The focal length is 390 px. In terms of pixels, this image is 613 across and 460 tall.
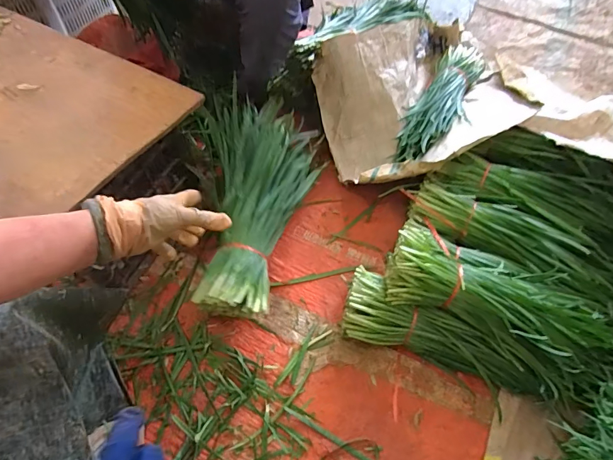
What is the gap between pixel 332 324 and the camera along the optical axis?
750 millimetres

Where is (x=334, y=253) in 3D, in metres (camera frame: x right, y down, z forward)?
(0.060, 0.049, 0.840)

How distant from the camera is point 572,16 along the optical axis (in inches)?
53.34

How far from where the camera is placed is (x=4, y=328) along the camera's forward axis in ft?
1.304

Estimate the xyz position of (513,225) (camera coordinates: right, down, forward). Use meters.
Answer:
(0.422, -0.010, 0.795)

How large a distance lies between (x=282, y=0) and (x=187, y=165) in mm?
358

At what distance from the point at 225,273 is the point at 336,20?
82.7 cm

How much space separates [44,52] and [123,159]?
13.48 inches

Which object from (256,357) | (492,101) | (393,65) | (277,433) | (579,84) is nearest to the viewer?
(277,433)

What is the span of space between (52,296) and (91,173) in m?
0.186

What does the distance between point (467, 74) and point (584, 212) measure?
0.464m

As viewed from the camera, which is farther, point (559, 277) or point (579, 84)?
point (579, 84)

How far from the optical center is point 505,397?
673 mm

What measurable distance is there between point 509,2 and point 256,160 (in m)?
1.224

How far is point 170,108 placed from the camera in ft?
2.141

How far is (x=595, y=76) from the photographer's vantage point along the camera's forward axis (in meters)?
1.176

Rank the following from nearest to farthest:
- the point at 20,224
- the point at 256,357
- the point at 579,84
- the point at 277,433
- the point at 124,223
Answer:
the point at 20,224 → the point at 124,223 → the point at 277,433 → the point at 256,357 → the point at 579,84

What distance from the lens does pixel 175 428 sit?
0.655 meters

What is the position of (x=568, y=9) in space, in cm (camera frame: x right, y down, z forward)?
(92.1, -77.3, 137.3)

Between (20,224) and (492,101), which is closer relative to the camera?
(20,224)

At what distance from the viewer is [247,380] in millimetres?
693

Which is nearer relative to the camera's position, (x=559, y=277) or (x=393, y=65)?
(x=559, y=277)

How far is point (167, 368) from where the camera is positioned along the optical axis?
27.96 inches
